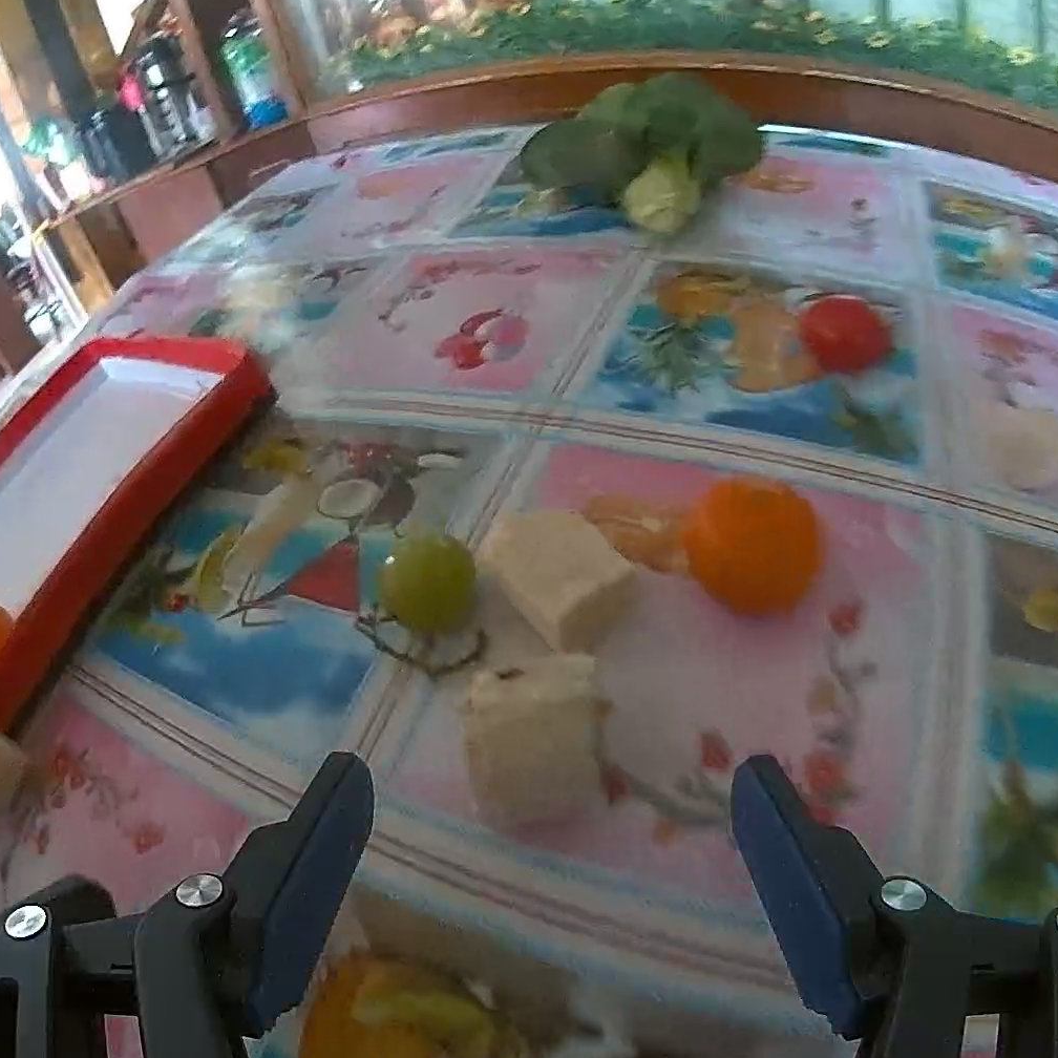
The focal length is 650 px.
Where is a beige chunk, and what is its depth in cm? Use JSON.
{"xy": [552, 563], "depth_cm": 15.2}
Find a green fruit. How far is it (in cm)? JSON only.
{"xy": [430, 568], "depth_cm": 16.5}
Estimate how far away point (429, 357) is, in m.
0.26
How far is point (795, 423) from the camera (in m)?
0.20
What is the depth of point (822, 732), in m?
0.14
